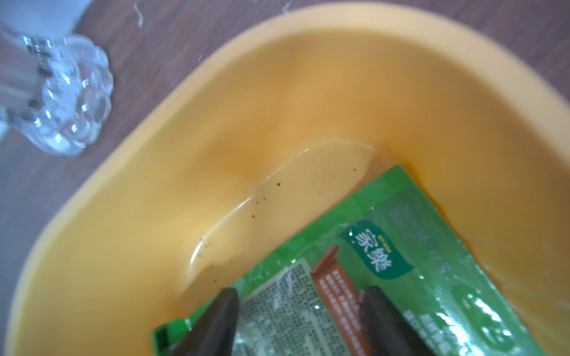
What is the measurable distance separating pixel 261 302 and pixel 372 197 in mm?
75

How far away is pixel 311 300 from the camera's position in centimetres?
9.8

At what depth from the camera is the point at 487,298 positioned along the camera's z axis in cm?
8.1

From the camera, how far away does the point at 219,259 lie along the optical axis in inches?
4.70

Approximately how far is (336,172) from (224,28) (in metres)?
0.115

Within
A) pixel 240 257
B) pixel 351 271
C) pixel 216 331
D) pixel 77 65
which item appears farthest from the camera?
pixel 77 65

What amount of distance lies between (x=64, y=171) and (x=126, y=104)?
0.269 ft

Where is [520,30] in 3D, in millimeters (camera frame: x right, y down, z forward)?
(102, -62, 88)

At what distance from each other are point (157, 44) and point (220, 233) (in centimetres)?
13.8

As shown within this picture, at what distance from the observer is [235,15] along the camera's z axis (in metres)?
0.130

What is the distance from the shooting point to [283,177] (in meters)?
0.112

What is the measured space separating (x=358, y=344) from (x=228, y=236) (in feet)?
0.271

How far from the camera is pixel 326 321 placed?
0.312 feet

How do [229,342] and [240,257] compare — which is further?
[240,257]

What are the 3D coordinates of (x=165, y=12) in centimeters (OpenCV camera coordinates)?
(-9.4, -11.4, 14.7)

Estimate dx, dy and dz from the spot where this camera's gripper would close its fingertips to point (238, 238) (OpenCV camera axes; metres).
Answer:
(-0.032, -0.018, 0.022)

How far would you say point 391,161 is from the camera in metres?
0.097

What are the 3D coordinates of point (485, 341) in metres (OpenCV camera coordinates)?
(0.077, 0.061, 0.080)

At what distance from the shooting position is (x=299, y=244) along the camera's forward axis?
10.2cm

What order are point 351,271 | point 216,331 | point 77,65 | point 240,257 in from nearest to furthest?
point 216,331 < point 351,271 < point 240,257 < point 77,65

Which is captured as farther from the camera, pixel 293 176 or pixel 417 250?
pixel 293 176

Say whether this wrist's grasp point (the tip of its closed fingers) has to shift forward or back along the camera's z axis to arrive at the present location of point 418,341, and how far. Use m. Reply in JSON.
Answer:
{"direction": "back", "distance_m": 0.033}

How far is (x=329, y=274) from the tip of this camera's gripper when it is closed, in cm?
1.9

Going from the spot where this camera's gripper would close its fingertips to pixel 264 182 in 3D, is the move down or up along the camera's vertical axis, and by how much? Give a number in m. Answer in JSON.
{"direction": "up", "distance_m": 0.049}

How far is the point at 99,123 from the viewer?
0.508 ft

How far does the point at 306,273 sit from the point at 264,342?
0.040 meters

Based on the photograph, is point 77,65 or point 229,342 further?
point 77,65
